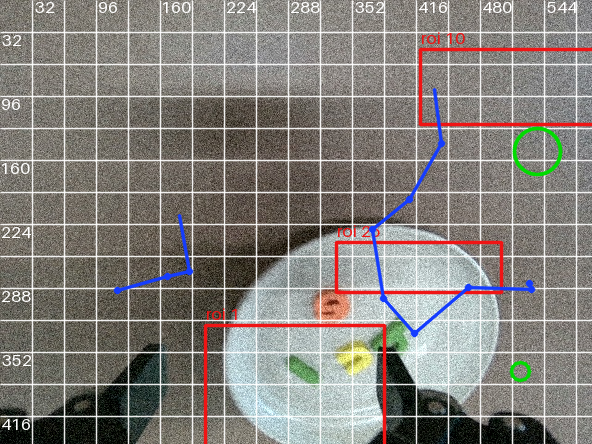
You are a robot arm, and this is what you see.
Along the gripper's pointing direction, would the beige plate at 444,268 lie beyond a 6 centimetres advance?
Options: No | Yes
Yes
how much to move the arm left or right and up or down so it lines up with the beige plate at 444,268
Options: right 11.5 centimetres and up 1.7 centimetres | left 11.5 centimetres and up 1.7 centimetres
right 11.5 centimetres and up 1.7 centimetres
